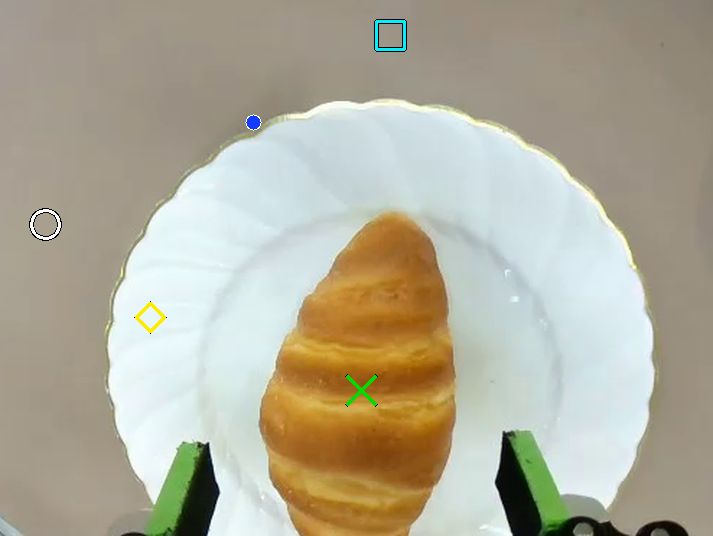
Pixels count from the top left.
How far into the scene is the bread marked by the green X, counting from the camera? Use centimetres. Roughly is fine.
16
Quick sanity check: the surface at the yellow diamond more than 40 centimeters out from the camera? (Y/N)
N
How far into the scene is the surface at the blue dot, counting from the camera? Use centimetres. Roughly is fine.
19
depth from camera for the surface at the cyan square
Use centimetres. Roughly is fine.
18
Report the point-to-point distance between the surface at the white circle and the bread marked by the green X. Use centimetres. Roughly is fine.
16
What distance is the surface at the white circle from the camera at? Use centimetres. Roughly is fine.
21
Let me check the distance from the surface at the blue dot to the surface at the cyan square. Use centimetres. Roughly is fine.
6
